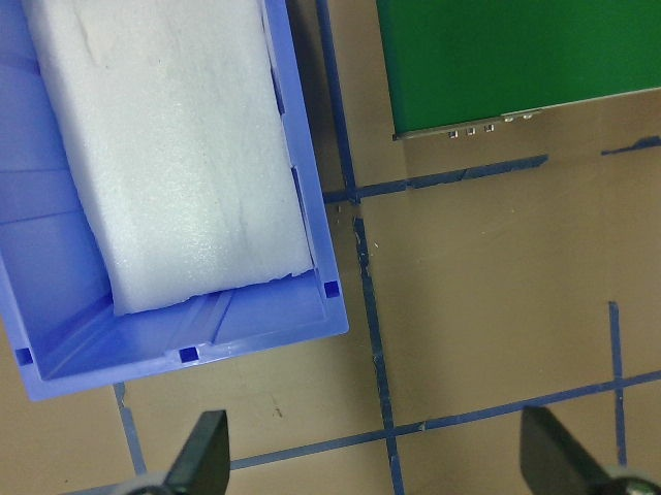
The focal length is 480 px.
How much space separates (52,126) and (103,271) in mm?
119

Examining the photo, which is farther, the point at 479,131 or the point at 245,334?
the point at 479,131

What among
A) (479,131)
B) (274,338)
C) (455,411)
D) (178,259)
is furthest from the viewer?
(455,411)

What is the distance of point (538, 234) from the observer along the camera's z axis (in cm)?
45.5

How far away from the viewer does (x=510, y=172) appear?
1.449 feet

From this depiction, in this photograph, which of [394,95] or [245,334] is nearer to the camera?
[245,334]

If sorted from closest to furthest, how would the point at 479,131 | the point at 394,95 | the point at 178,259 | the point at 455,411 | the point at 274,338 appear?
1. the point at 274,338
2. the point at 394,95
3. the point at 178,259
4. the point at 479,131
5. the point at 455,411

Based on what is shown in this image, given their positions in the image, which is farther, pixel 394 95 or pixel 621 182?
pixel 621 182

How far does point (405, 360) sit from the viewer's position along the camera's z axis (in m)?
0.462

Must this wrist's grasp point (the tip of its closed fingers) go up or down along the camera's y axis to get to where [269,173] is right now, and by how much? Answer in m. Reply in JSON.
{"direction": "up", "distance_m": 0.118}

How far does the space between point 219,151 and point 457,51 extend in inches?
7.63

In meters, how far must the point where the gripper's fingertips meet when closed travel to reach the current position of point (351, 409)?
0.320

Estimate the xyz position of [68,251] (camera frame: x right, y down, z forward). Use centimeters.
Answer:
(-19.4, 0.1, 35.1)

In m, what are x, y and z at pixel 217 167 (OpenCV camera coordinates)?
(-0.092, -0.065, 0.379)

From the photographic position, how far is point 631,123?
0.446 metres

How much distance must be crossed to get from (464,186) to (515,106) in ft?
0.314

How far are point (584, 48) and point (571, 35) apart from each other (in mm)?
14

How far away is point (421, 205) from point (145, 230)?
0.783 ft

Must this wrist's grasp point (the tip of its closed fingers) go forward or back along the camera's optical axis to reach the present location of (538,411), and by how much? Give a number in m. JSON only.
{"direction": "back", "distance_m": 0.023}

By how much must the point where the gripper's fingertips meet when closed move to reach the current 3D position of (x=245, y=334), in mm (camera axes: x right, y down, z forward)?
(-69, -3, 146)

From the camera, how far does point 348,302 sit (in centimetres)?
44.6

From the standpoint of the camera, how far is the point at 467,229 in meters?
0.446

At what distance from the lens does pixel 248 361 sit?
0.446 m

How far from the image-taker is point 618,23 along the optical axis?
0.358 m

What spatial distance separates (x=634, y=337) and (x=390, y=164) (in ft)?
1.012

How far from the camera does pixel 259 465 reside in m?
0.464

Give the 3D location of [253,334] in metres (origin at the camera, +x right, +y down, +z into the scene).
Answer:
(-0.051, 0.054, 0.304)
